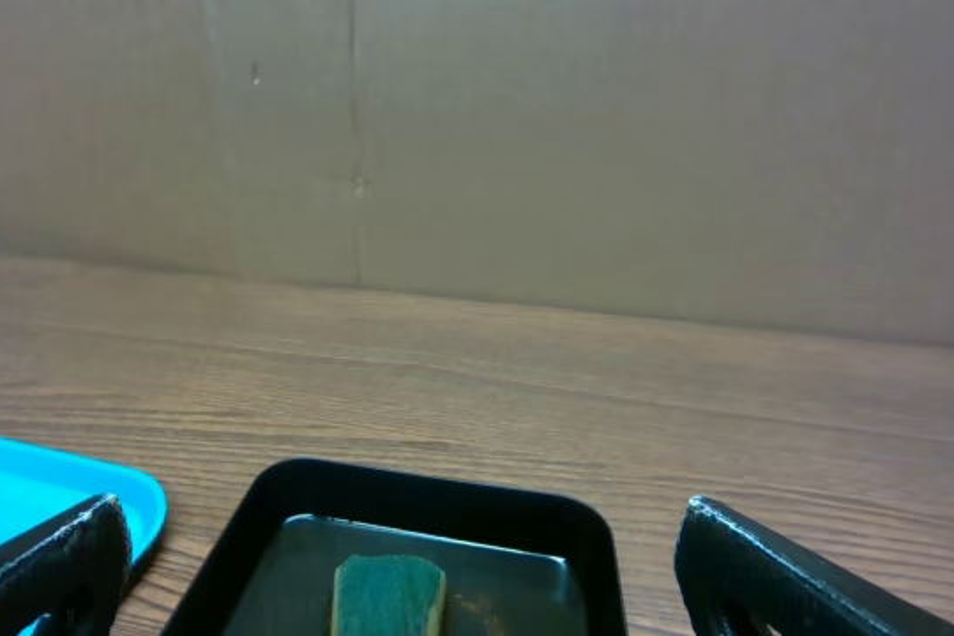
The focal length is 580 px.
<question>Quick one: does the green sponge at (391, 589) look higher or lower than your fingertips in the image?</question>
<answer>Lower.</answer>
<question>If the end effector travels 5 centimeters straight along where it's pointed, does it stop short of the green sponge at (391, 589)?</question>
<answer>Yes.</answer>
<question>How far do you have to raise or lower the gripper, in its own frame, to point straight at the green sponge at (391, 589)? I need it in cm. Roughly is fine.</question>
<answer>15 centimeters down.</answer>
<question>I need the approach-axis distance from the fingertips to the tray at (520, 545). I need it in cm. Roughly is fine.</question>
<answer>16 centimeters.</answer>
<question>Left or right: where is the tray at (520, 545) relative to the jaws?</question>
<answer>Right.</answer>
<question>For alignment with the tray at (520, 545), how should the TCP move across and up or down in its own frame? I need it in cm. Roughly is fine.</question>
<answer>7 centimeters right, then 18 centimeters down.</answer>
